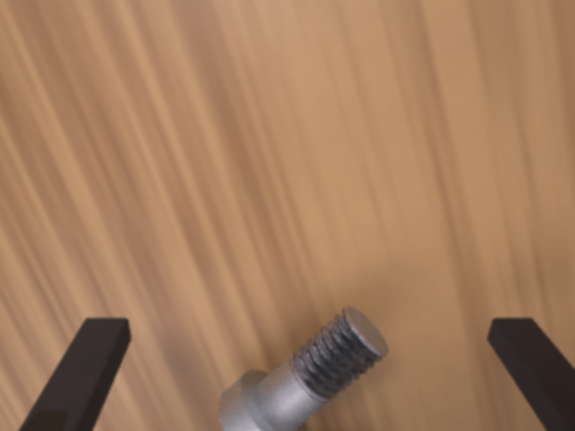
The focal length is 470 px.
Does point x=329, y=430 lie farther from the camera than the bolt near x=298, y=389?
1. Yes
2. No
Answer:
1
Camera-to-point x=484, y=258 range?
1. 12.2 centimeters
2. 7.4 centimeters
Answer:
1
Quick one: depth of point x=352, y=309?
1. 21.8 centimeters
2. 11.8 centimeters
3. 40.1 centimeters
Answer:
2
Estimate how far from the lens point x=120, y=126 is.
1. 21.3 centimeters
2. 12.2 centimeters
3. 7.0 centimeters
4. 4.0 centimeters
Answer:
2
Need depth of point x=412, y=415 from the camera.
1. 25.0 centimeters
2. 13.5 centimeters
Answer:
2
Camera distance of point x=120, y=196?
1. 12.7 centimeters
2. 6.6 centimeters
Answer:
1
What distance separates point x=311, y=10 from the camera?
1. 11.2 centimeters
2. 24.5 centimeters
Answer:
1
